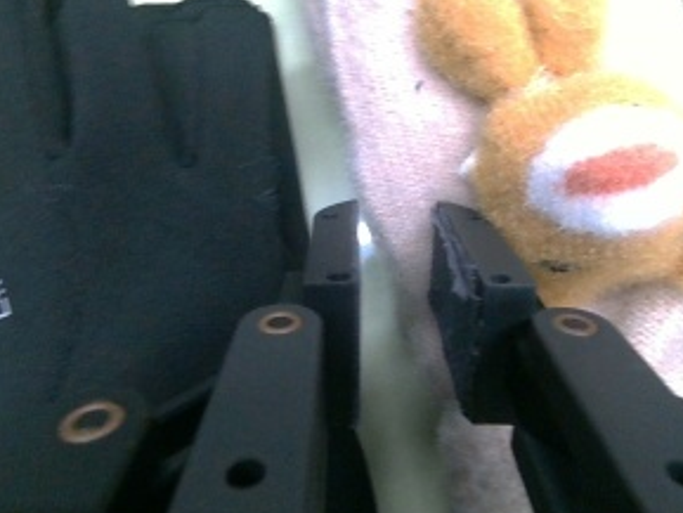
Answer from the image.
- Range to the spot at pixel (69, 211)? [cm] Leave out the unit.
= 11
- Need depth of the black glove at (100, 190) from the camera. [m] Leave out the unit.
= 0.11
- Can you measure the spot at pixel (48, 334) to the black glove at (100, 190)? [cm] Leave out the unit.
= 3
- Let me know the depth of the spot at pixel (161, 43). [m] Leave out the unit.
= 0.11
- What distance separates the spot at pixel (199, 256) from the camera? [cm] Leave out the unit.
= 11
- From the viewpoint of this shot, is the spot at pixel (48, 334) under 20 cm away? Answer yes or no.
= yes
